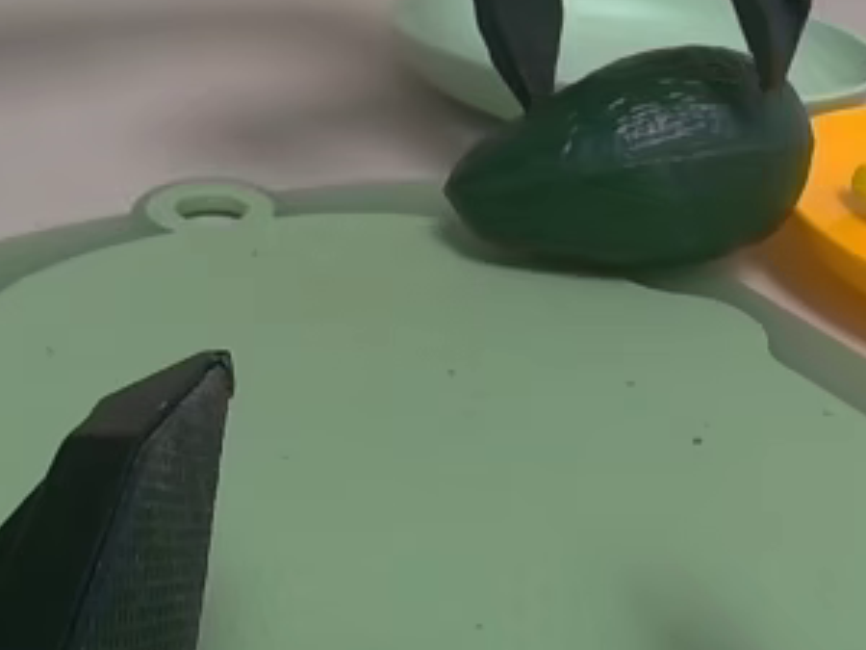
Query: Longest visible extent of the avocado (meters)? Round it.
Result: About 0.09 m, I think.
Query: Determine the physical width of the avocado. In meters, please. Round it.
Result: Probably around 0.05 m.
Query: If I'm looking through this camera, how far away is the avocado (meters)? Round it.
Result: Roughly 0.27 m from the viewpoint.
